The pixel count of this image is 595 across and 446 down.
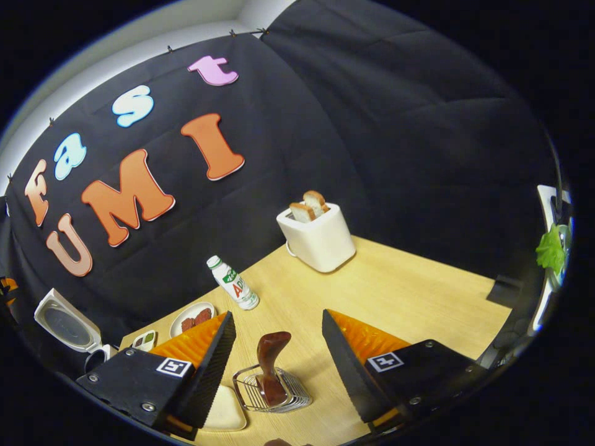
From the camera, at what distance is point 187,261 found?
719 millimetres

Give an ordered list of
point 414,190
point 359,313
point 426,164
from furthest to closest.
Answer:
point 414,190 > point 426,164 > point 359,313

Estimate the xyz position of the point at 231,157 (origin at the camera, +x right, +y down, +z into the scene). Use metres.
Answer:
(-0.255, -0.300, 0.715)

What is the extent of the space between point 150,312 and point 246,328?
0.656m

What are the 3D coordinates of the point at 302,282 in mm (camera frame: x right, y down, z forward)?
(16, 189, 537)

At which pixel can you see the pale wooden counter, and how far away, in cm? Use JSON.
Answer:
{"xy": [408, 291], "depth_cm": 33.5}

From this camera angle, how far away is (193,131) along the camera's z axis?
0.622 metres

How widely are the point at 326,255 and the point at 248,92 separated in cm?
81.0

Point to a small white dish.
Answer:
(225, 409)

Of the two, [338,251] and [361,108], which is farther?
[361,108]

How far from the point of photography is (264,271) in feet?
2.261

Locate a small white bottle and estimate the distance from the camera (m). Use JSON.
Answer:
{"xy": [233, 283], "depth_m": 0.478}

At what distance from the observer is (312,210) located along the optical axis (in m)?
0.473

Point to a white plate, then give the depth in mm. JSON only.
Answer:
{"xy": [176, 324], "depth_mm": 519}

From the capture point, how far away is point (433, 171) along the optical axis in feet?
1.850

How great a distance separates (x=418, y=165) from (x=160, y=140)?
981mm

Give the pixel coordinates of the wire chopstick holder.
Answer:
[295, 396]

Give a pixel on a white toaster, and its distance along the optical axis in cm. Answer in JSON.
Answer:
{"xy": [318, 241], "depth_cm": 46.4}

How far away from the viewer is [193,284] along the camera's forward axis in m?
0.748

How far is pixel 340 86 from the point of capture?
0.611 m

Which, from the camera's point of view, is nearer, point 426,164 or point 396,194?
point 426,164

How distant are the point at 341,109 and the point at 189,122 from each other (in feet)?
2.057

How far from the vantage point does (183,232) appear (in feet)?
2.264
